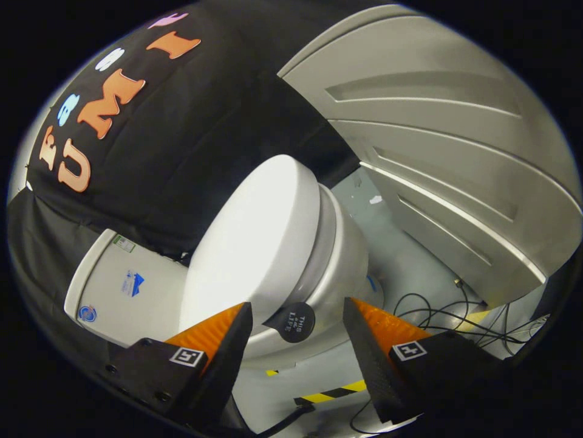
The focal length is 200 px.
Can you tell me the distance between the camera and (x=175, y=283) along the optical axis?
52.3 cm

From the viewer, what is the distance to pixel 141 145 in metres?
0.504

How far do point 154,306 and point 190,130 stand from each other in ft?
2.089

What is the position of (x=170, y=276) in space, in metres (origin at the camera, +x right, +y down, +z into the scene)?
(-0.403, 0.216, 0.533)

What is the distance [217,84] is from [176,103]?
0.159 m

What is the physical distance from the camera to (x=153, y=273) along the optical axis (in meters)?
0.483

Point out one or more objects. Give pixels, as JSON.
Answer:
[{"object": "grey panelled door", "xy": [447, 140]}, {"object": "seat", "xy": [327, 240]}, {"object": "grey floor", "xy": [418, 261]}, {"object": "tank", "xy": [113, 286]}]

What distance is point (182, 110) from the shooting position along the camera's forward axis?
0.475 metres

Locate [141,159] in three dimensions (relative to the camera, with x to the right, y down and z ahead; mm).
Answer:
(-562, -260, 534)

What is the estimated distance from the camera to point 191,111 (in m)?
0.484

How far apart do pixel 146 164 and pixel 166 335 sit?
65.8cm

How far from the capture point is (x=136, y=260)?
464mm

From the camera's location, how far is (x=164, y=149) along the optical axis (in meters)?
0.539

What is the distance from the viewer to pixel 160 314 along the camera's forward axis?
1.266 feet
